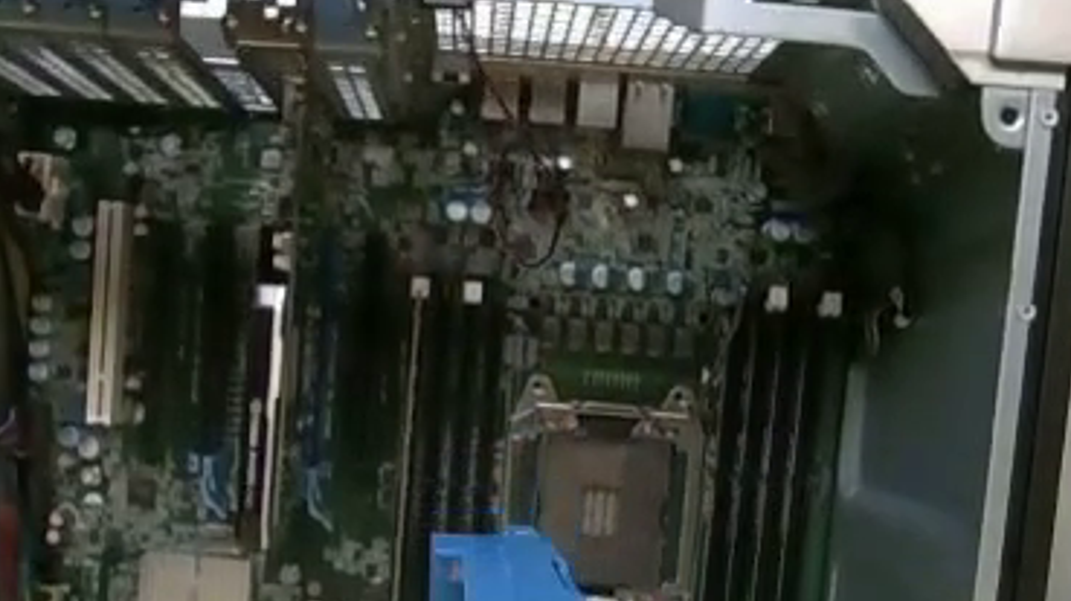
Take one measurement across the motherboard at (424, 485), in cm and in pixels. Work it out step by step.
Physical size ≈ 31.3 cm
Edge pixels: (50, 493), (827, 477)
Size in the image = √((827 - 50)² + (493 - 477)²) = 777 px
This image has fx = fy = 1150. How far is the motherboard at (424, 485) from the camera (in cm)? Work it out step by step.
Distance = focal length × physical size / size in the image = 1150 × 31.3 / 777 = 46.3 cm
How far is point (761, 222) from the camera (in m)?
0.45
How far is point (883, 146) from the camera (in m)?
0.39
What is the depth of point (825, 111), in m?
0.38
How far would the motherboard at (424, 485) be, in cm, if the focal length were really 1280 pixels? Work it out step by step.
Distance = focal length × physical size / size in the image = 1280 × 31.3 / 777 = 51.6 cm
